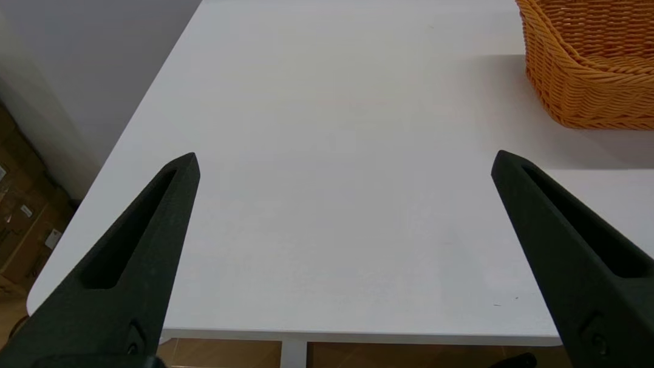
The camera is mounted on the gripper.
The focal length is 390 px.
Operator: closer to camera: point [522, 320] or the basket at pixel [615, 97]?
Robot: Point [522, 320].
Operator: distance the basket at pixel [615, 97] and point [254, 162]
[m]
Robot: 0.335 m.
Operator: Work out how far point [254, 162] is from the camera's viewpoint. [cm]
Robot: 38.2 cm.
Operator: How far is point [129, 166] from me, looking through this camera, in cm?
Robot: 38.1 cm.
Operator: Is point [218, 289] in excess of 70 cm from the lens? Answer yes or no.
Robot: No.
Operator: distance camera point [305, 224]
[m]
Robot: 0.332 m.
